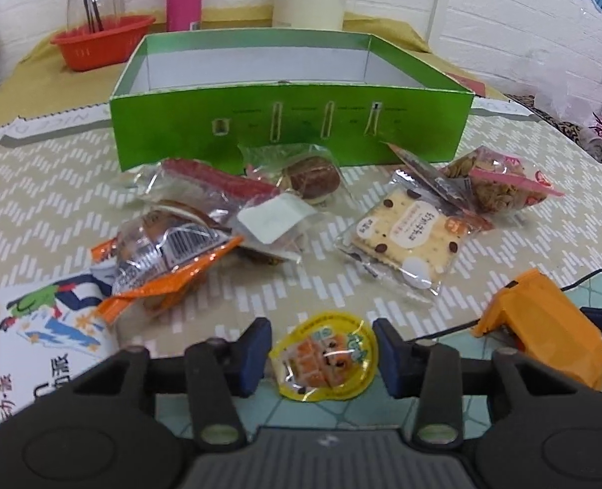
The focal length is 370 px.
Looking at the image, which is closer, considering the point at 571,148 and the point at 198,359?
the point at 198,359

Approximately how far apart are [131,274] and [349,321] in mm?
92

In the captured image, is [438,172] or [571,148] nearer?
[438,172]

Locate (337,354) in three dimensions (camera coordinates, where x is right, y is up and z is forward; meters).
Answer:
(0.014, -0.043, 0.140)

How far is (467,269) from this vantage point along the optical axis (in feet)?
0.698

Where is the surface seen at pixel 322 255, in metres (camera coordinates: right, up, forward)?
(0.012, -0.006, 0.212)

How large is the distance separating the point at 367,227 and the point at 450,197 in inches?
2.58

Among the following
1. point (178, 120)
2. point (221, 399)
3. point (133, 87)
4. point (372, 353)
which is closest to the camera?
point (221, 399)

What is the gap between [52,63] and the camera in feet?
1.626

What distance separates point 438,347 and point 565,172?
373 mm

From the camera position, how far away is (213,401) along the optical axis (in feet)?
0.232

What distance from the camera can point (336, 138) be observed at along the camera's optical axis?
26.3 cm

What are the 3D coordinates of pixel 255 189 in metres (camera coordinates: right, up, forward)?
(-0.023, 0.027, 0.184)

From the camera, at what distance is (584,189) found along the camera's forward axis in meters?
0.317

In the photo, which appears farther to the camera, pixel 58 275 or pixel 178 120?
pixel 178 120

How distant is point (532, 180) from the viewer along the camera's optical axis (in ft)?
0.711

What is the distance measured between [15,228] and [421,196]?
0.935 feet

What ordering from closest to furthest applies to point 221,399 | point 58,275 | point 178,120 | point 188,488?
1. point 188,488
2. point 221,399
3. point 58,275
4. point 178,120

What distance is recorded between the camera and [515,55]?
80.5 centimetres

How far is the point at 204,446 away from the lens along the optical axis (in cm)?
5.7

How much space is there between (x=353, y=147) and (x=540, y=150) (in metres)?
0.262

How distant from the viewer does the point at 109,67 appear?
46.6 centimetres

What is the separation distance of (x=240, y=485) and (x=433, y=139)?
0.295 metres
